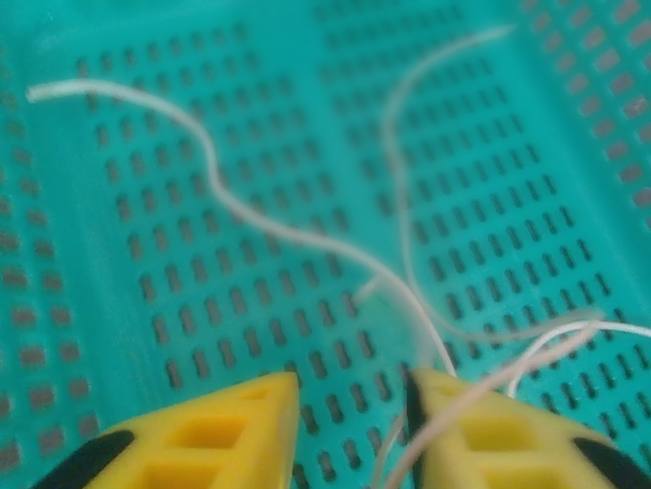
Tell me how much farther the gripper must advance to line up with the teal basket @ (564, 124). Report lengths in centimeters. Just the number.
11.7
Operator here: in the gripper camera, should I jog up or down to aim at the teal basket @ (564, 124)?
up
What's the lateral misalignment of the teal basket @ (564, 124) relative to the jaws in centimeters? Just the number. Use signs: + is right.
+9.3
